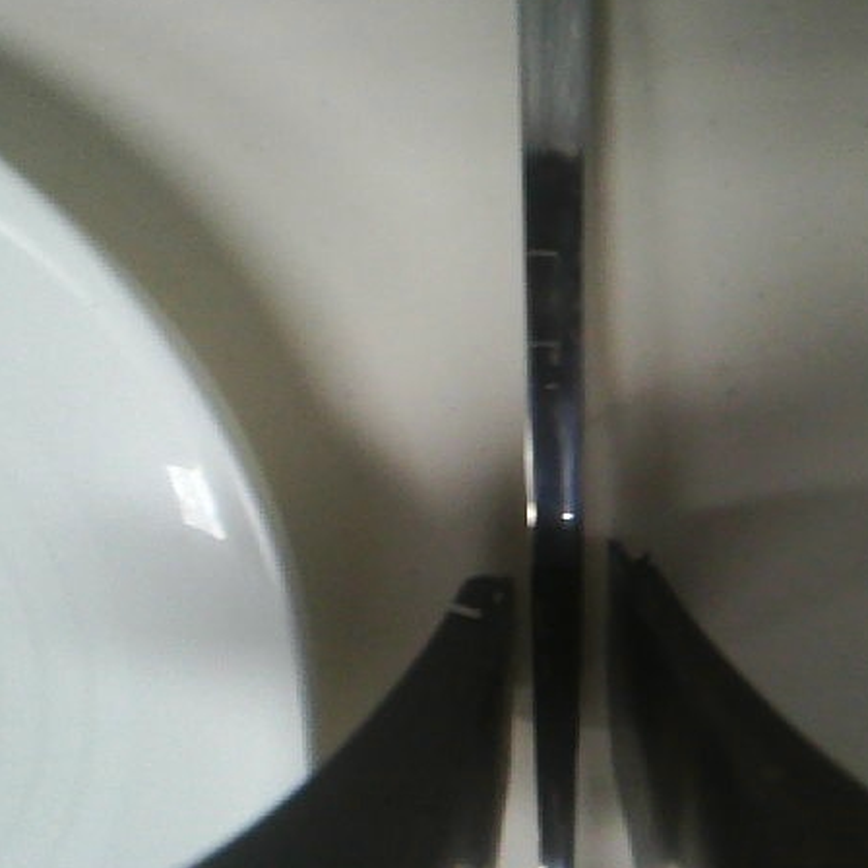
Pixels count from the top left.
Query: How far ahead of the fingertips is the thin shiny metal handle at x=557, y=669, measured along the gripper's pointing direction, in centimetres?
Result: 0.6 cm.
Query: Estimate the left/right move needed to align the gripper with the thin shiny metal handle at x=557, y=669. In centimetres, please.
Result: Left: 0.2 cm.
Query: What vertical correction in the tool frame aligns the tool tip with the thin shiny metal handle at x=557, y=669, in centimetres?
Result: Down: 0.8 cm.
